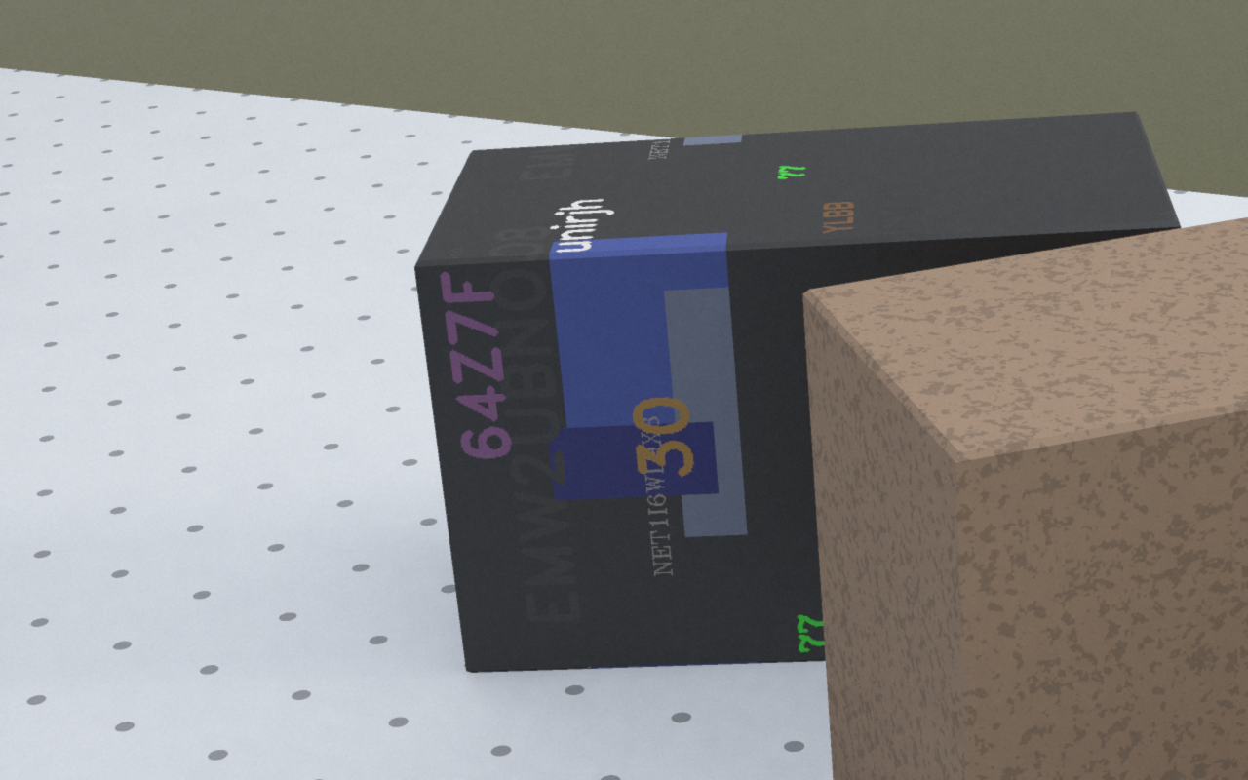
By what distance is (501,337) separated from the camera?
15.77 inches

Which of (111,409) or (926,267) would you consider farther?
(111,409)

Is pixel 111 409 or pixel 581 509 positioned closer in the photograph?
pixel 581 509

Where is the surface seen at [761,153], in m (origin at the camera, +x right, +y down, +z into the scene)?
(0.025, -0.043, 0.435)

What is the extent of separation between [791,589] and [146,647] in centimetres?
12.3

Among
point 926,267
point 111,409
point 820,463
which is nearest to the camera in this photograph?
point 820,463

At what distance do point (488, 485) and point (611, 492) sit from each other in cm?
2.1

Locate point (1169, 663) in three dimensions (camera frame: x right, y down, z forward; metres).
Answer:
(0.067, 0.033, 0.293)

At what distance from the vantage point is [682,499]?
40.9 centimetres

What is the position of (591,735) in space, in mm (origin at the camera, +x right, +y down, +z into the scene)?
(-5, 58, 404)

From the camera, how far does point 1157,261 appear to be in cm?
32.8

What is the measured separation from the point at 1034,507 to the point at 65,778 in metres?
0.197

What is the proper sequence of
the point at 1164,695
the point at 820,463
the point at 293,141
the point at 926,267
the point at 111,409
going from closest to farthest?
1. the point at 1164,695
2. the point at 820,463
3. the point at 926,267
4. the point at 111,409
5. the point at 293,141

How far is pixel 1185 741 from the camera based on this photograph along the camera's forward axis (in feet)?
0.978

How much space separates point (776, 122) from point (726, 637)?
277.1cm

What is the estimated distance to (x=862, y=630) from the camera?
33.0cm

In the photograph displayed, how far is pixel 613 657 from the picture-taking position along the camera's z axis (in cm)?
42.3

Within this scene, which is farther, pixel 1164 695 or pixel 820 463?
pixel 820 463

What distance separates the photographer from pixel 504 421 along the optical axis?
40.7cm

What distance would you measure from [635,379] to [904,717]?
102 mm

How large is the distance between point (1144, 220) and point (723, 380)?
0.073m

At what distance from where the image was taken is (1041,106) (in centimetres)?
311.6

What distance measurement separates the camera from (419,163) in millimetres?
718
